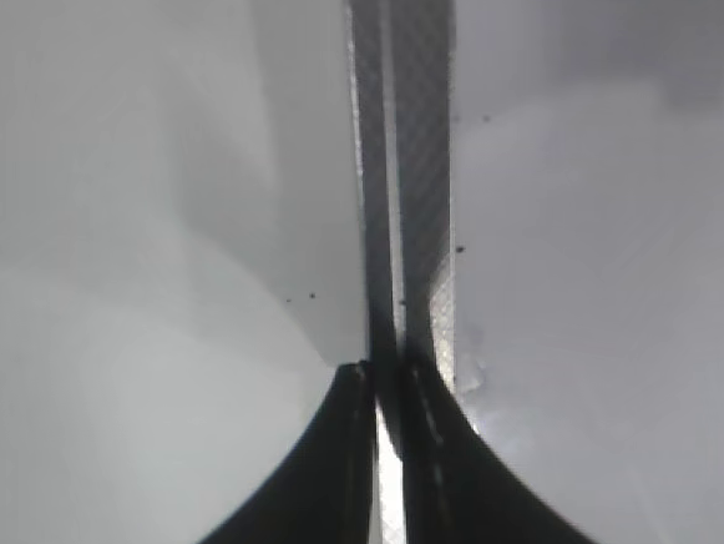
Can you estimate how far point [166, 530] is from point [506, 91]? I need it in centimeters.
roughly 12.4 centimetres
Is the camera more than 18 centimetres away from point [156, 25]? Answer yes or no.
no
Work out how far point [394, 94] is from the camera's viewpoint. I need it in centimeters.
roughly 10.8 centimetres
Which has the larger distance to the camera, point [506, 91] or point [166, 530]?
point [166, 530]
